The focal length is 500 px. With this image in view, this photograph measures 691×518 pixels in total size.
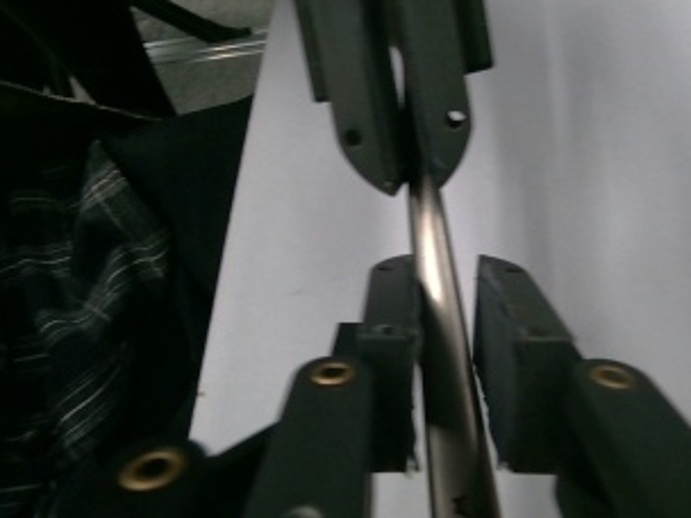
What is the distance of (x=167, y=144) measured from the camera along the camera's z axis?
1.025ft

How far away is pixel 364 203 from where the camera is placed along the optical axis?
18.5cm

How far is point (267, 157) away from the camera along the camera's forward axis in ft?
0.682

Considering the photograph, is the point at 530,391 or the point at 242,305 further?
the point at 242,305

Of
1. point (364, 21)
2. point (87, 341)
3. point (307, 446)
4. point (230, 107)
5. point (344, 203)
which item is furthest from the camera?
point (230, 107)

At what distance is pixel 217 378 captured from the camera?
17.1 cm

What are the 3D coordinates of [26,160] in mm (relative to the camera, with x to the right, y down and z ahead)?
(-186, -58, 308)

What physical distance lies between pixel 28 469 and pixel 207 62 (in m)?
1.010

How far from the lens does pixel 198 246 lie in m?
0.291

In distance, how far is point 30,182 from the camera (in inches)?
12.08

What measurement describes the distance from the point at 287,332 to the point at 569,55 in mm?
153

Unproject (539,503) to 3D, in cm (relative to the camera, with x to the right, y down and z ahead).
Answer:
(4.9, 6.2, 11.9)

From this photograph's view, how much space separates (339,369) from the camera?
0.068 m

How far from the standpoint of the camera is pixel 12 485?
24.6 cm

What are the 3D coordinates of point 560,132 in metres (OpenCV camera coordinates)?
(0.079, -0.046, 0.174)

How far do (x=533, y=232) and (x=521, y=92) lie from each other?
6.2 centimetres

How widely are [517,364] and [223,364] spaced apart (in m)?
0.124

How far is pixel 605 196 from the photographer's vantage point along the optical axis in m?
0.159

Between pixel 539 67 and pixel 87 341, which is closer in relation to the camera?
pixel 539 67

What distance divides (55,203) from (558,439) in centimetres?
31.0

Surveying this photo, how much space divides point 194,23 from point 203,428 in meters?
1.062

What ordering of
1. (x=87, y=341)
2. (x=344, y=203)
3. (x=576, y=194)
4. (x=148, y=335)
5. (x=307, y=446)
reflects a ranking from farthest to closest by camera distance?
(x=148, y=335) > (x=87, y=341) > (x=344, y=203) > (x=576, y=194) > (x=307, y=446)
